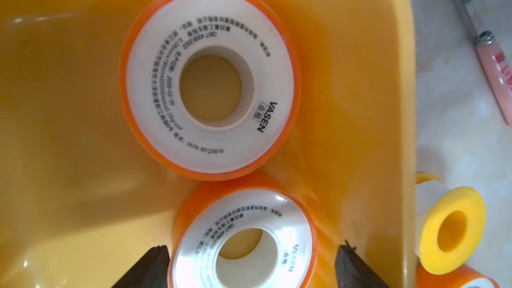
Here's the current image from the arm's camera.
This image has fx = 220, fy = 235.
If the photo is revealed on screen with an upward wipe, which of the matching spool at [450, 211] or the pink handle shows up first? the matching spool
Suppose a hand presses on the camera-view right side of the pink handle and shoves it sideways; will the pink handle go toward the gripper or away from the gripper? toward the gripper
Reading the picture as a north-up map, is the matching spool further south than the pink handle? yes
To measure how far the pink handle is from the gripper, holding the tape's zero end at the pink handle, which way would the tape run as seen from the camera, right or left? left
